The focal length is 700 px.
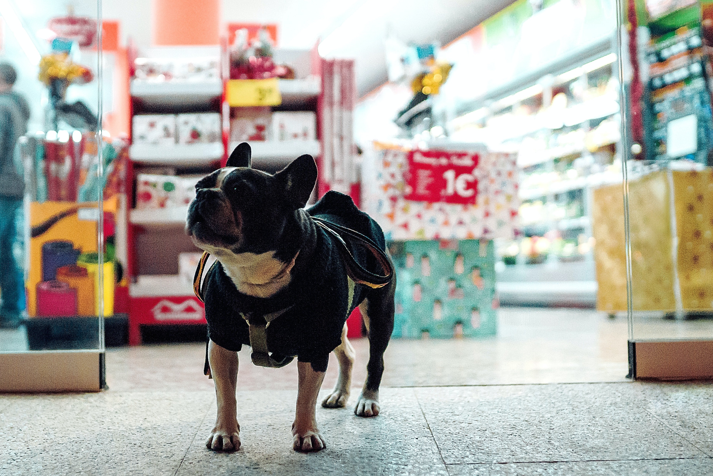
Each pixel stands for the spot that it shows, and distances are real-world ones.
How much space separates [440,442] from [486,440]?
0.35 ft

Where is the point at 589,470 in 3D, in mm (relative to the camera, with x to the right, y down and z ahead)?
(437, 438, 1365)

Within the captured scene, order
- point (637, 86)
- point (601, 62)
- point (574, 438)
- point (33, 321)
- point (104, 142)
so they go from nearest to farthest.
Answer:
1. point (574, 438)
2. point (33, 321)
3. point (104, 142)
4. point (637, 86)
5. point (601, 62)

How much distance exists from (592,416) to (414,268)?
2.05 m

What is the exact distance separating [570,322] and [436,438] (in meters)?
3.70

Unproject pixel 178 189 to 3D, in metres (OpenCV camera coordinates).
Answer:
(-1.02, -0.28, 3.95)

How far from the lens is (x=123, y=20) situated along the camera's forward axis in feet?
26.6

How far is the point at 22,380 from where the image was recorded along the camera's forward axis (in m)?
2.22

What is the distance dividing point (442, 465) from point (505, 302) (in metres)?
6.70

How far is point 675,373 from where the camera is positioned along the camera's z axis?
231cm

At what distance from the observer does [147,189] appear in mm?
3933

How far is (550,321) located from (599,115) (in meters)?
2.47

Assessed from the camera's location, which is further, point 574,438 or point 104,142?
point 104,142

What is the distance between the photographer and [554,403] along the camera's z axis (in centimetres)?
200

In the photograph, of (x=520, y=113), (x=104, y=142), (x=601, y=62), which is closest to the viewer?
(x=104, y=142)

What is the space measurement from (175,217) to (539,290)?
4.41m

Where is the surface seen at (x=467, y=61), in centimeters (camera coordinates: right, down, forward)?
(136, -218, 873)

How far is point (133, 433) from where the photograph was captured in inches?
66.1

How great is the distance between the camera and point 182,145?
397cm

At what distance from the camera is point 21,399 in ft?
6.93

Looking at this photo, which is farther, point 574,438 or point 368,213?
point 368,213

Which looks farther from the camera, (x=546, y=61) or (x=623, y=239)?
(x=546, y=61)

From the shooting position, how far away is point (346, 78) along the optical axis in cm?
407
